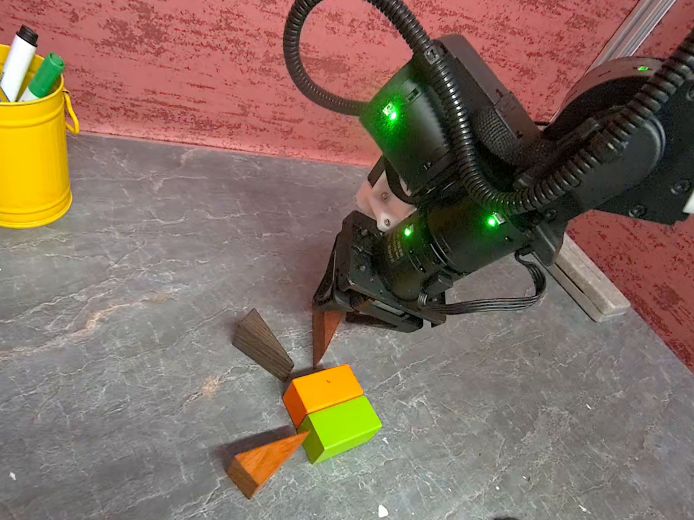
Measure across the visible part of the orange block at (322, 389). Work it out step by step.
Real size ≈ 6.5 cm
Opposite edges: (287, 407), (354, 375)
Size in the image = √((354 - 287)² + (407 - 375)²) = 74 px
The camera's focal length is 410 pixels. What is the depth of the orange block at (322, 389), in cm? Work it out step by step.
Distance from the camera = focal length × real size / size in the image = 410 × 6.5 / 74 = 36.0 cm
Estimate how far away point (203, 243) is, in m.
0.453
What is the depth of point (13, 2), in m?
0.417
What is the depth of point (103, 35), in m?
0.461
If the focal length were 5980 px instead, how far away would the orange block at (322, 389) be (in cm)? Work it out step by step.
Distance from the camera = focal length × real size / size in the image = 5980 × 6.5 / 74 = 525.3 cm
